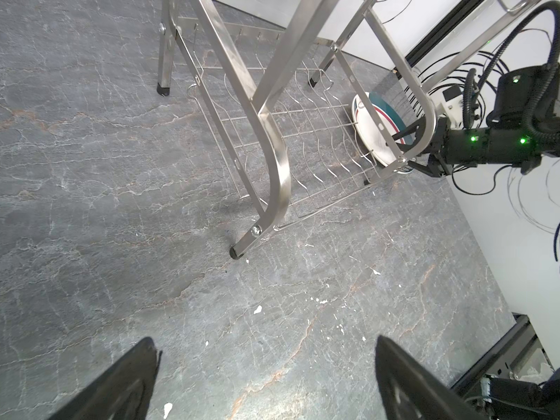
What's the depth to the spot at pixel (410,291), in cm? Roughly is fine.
42 cm
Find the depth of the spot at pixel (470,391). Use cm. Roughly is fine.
39 cm
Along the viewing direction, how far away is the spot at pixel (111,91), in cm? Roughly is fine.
28 cm
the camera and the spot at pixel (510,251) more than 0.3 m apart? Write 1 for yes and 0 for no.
1
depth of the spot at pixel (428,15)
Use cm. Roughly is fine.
67 cm
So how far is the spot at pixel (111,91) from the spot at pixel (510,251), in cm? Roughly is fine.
87 cm
